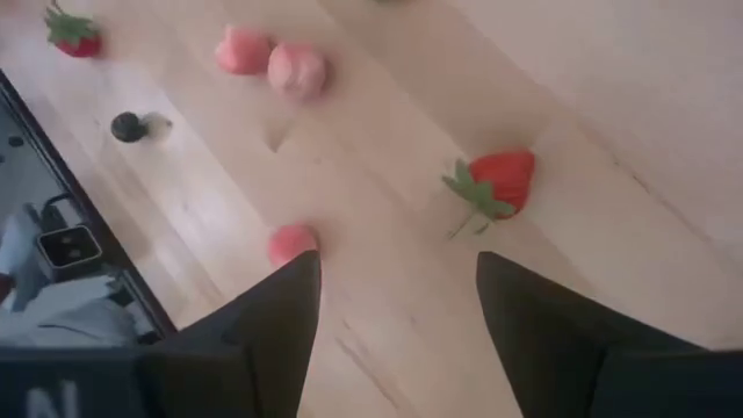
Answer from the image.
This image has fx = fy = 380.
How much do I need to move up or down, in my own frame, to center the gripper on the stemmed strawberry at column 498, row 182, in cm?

Up by 0.6 cm

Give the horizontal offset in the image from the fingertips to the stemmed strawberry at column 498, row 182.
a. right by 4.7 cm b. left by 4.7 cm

a

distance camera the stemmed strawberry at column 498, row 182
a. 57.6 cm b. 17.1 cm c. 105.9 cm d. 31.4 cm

b

